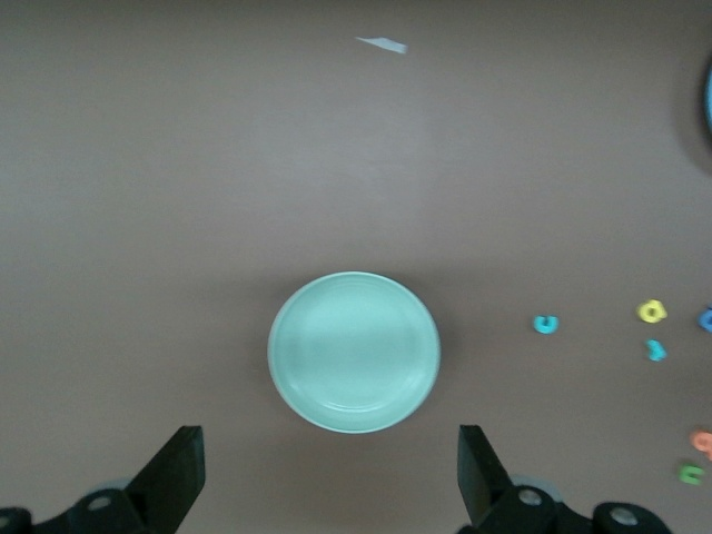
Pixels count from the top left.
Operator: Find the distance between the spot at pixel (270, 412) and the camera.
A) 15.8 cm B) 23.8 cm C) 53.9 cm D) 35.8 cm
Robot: C) 53.9 cm
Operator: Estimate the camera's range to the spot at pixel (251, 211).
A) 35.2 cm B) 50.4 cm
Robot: B) 50.4 cm
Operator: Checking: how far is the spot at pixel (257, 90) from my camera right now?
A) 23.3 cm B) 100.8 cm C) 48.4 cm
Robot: C) 48.4 cm
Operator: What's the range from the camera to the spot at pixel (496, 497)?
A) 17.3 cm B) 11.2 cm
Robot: B) 11.2 cm
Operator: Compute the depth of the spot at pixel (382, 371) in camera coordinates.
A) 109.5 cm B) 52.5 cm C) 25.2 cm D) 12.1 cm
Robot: B) 52.5 cm
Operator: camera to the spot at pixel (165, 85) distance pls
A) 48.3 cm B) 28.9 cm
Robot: A) 48.3 cm
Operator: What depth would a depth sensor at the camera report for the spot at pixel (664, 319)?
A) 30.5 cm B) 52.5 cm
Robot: B) 52.5 cm
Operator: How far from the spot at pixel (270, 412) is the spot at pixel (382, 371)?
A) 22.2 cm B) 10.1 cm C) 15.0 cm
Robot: C) 15.0 cm
